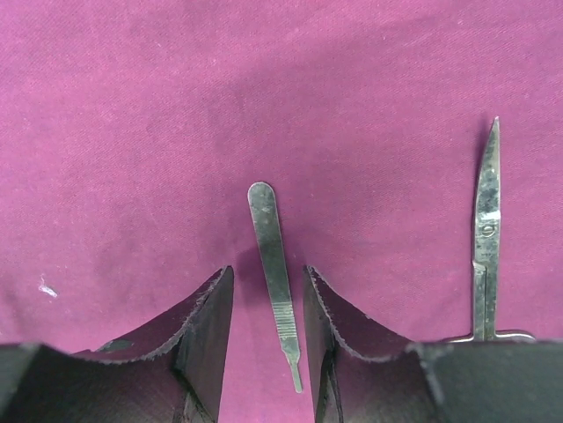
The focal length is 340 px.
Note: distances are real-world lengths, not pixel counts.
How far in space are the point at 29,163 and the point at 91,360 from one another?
13.7 centimetres

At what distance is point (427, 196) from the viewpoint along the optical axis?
0.459ft

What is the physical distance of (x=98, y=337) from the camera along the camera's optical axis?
0.18 meters

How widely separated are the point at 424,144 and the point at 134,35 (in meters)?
0.11

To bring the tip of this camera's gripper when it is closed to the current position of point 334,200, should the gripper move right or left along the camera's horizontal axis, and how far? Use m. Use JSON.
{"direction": "right", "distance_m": 0.028}

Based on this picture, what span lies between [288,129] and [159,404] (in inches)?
3.96

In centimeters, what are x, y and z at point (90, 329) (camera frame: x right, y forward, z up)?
(-10.4, 18.0, -6.1)

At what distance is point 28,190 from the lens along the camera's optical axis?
14.7cm

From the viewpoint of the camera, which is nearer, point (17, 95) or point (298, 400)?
point (17, 95)

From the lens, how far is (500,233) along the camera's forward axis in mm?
145

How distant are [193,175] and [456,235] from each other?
4.48 inches

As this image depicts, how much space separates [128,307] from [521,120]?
0.627 ft

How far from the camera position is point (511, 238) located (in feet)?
0.48

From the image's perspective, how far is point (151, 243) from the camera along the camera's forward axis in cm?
15.6

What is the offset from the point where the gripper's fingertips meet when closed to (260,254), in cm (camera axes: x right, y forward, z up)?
(-0.4, 0.7, 0.6)

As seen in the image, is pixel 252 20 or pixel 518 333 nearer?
pixel 252 20

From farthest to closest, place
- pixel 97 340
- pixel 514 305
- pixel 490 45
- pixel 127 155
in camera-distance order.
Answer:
pixel 97 340 → pixel 514 305 → pixel 127 155 → pixel 490 45

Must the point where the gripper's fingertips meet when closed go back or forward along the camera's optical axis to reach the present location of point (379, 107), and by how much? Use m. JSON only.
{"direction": "back", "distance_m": 0.022}

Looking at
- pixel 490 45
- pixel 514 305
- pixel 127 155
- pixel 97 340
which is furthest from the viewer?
pixel 97 340

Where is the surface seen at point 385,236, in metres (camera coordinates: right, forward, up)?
(0.043, 0.148, -0.010)

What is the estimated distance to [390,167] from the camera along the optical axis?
13.6 cm

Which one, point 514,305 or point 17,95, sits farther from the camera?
point 514,305

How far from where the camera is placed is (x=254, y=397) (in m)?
0.20

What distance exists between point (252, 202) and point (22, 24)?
103mm

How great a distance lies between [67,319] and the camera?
178 millimetres

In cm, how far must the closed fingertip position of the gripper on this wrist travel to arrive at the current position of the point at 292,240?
1.7

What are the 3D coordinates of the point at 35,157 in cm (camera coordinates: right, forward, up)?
(-10.4, 14.1, 2.4)
